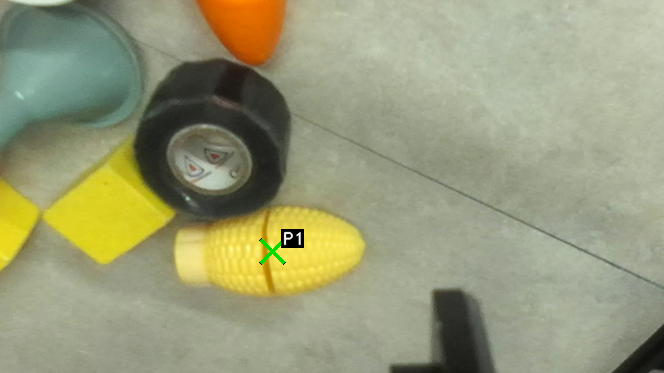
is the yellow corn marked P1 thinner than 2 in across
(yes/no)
yes

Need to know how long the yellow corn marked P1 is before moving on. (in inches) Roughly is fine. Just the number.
3

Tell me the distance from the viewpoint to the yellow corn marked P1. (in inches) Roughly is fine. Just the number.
14

